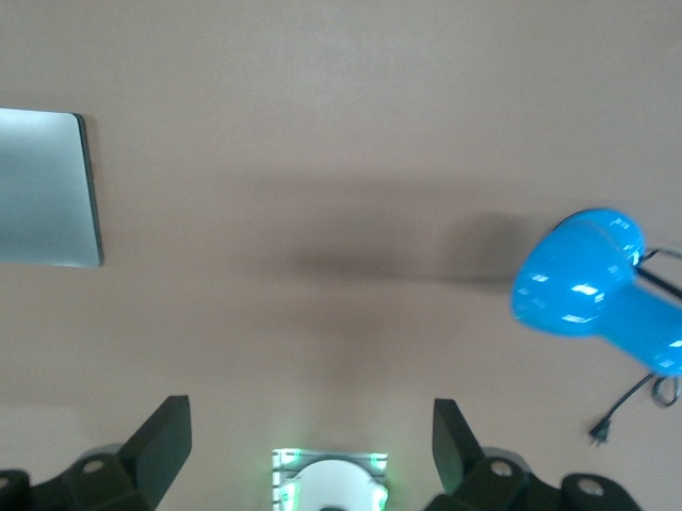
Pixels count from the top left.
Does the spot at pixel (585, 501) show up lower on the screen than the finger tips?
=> Yes.
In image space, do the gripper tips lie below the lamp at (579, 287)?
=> Yes.
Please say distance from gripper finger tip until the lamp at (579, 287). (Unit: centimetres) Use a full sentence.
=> The lamp at (579, 287) lies roughly 27.1 cm from the fingertips.
